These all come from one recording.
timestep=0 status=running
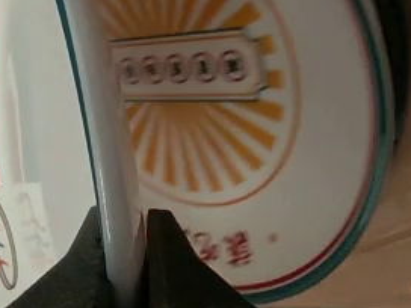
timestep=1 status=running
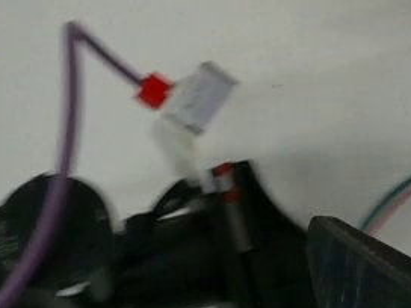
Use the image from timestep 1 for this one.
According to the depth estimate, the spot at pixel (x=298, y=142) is 443 mm from the camera.
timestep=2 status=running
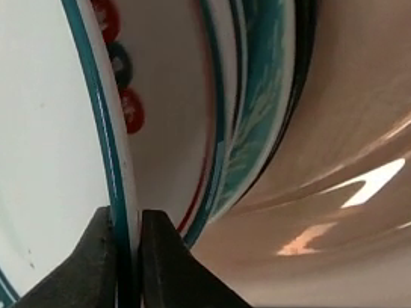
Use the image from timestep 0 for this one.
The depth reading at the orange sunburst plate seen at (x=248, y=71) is 227 mm.
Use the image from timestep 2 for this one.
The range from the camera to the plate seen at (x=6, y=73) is 186 mm.
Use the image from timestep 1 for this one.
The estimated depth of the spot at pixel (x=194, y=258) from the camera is 313 mm.
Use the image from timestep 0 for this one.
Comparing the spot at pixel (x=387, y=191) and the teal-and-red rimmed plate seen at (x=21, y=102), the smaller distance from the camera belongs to the teal-and-red rimmed plate seen at (x=21, y=102).
